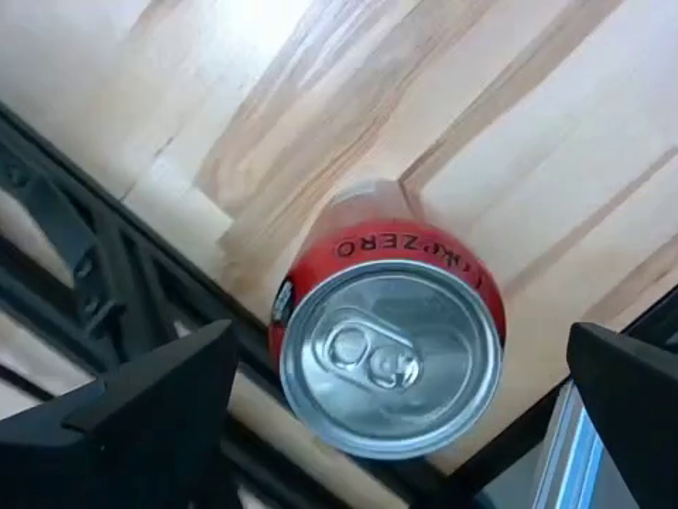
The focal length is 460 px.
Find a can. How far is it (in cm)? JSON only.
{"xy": [389, 325], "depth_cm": 11.2}
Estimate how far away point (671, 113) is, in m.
0.212
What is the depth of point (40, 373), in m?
0.258
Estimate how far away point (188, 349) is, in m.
0.084
